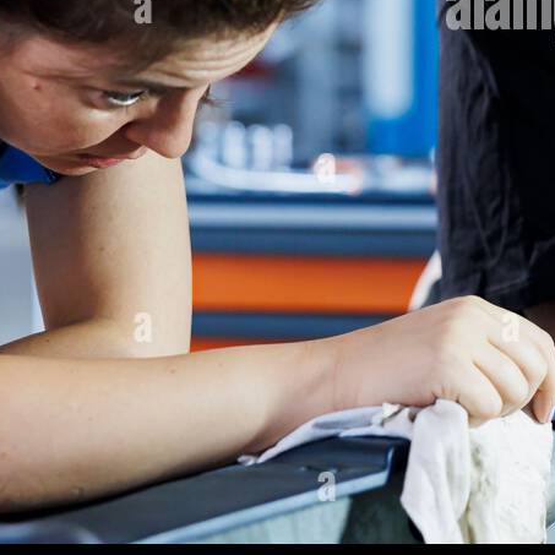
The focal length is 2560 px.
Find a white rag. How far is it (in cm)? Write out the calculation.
Location: (452, 468)
Opposite edges: (241, 456), (544, 498)
Size in pixels = √((544 - 241)² + (498 - 456)²) = 306 px
Actual size ≈ 13.5 cm
Distance = focal length × actual size / size in pixels = 2560 × 13.5 / 306 = 112.9 cm
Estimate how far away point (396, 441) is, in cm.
112.6
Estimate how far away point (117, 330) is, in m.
1.297
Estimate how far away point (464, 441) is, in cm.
112.1
